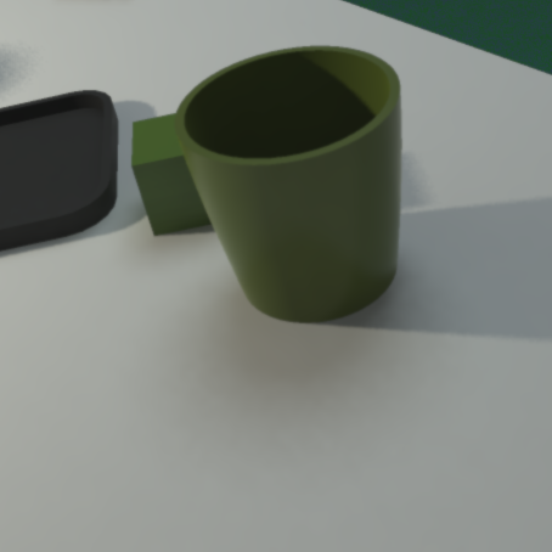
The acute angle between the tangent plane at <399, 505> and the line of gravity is 90 deg.
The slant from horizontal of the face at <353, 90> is 85 deg.
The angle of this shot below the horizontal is 39 deg.
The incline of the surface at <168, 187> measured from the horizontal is 90 deg.
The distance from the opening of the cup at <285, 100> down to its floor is 7.3 cm.
